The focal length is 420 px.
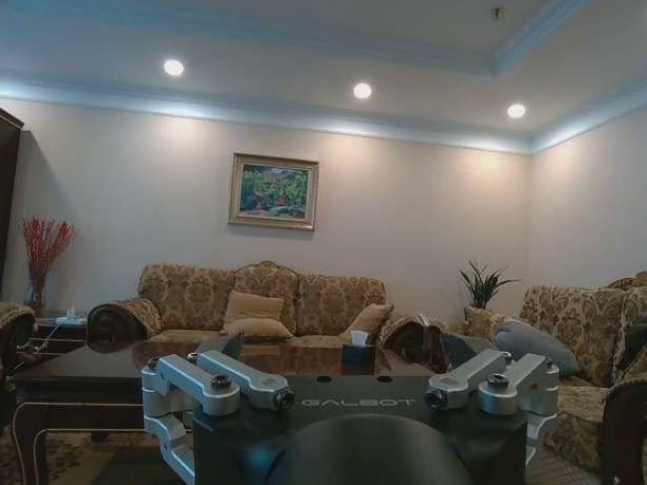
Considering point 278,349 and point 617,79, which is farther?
point 617,79

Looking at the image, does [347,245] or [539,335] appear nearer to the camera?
[539,335]

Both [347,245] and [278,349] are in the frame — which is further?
[347,245]

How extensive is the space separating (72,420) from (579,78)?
12.588 feet

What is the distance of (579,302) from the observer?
242.4 cm

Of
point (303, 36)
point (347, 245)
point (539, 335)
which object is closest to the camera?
point (539, 335)

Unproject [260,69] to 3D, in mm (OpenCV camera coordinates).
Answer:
(-502, -1391, 3341)

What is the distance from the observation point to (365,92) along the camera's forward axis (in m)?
3.62

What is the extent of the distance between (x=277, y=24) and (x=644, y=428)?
9.703 ft

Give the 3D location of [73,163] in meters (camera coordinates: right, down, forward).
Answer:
(-2.192, -0.696, 3.632)

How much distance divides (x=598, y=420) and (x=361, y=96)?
304.0cm

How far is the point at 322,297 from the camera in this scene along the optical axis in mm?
3520

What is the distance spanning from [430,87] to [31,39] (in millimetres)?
3100

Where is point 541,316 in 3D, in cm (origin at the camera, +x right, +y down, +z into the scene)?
(141.9, 48.3, 267.5)

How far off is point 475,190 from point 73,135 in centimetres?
381.1

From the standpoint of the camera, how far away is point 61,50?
3.20m

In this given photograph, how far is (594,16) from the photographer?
2448 mm

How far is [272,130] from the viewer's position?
394.0 cm

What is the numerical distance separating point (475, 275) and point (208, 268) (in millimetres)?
2557

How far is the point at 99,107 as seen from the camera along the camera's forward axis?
3.71 metres

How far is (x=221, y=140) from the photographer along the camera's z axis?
12.649 ft

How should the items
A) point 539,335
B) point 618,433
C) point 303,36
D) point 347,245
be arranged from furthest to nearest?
point 347,245
point 303,36
point 539,335
point 618,433

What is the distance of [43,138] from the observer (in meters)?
3.61
